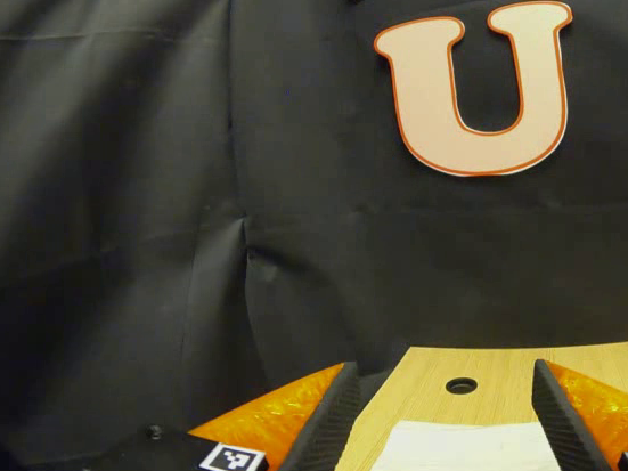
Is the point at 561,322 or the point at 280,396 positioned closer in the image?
the point at 280,396

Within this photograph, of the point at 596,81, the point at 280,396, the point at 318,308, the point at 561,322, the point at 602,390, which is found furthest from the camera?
the point at 318,308

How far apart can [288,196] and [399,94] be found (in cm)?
28.0

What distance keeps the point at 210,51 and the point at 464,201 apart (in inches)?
22.97

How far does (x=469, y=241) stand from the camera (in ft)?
1.76

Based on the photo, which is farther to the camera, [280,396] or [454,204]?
[454,204]

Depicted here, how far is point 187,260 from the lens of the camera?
651mm

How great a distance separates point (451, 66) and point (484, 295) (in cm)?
42.9

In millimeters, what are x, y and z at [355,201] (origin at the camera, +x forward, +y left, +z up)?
(622, -70, 66)

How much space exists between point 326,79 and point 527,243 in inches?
18.30

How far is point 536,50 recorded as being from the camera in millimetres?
386

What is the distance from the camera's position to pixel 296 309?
0.71m

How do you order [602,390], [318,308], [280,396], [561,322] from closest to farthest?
[602,390] < [280,396] < [561,322] < [318,308]

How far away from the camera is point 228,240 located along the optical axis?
2.304 ft

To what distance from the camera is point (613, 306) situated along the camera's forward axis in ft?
1.41

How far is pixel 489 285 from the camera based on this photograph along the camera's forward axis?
0.54 m

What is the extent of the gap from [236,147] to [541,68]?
1.816 feet

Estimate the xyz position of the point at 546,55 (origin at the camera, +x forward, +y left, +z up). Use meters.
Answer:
(0.379, -0.307, 0.297)

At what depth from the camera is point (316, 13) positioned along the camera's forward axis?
0.57 m

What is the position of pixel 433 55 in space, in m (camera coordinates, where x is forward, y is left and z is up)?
(0.479, -0.164, 0.318)

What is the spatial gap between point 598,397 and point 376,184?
0.54 meters

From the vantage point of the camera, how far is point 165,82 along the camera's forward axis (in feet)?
1.92

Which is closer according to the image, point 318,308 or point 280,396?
point 280,396
